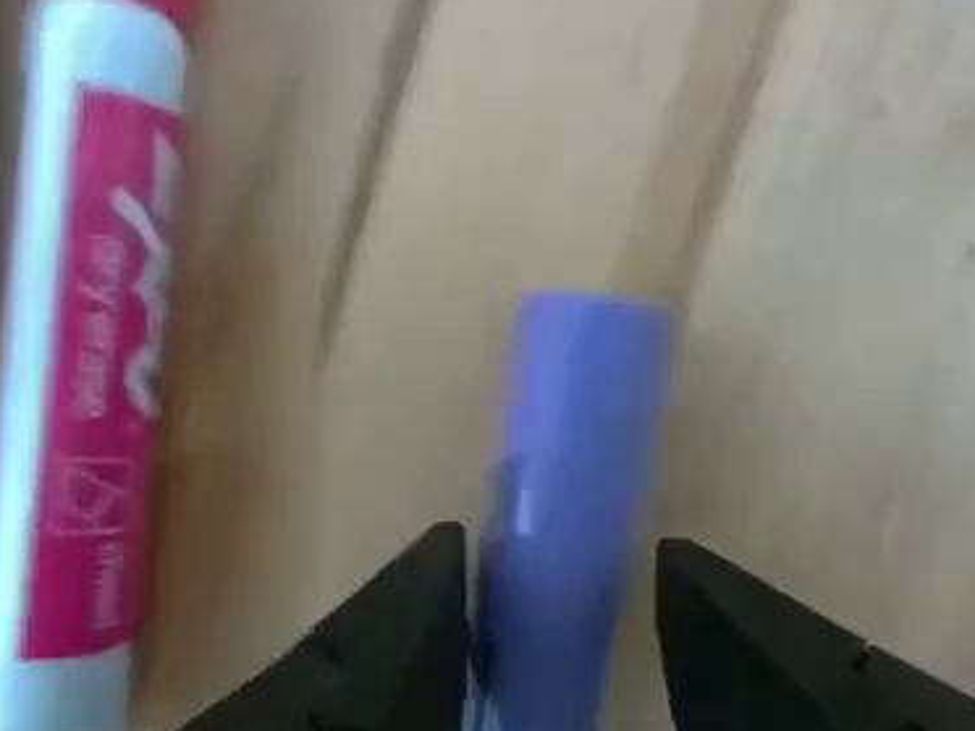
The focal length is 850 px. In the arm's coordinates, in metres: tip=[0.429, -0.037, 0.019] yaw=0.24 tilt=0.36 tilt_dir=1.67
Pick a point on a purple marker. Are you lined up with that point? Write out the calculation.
Purple marker: pixel (572, 444)
Where the gripper would land: (565, 572)
Offset right in the image ~ -0.001 m
Offset up in the image ~ 0.017 m
Image right, in the arm's axes = (cos(yaw), sin(yaw)) = (cos(0.24), sin(0.24)) = (0.971, 0.238)
Image up, in the arm's axes = (-sin(yaw), cos(yaw)) = (-0.238, 0.971)
Move = offset right * image right + offset up * image up = -0.001 * (0.971, 0.238) + 0.017 * (-0.238, 0.971) = (-0.005, 0.016) m
Goal = tip + move = (0.429, -0.037) + (-0.005, 0.016) = (0.424, -0.021) m
Distance to move = sqrt((-0.005)**2 + 0.016**2) = 0.017 m
Lined up (within 0.02 m)? 0.017 < 0.02, so yes
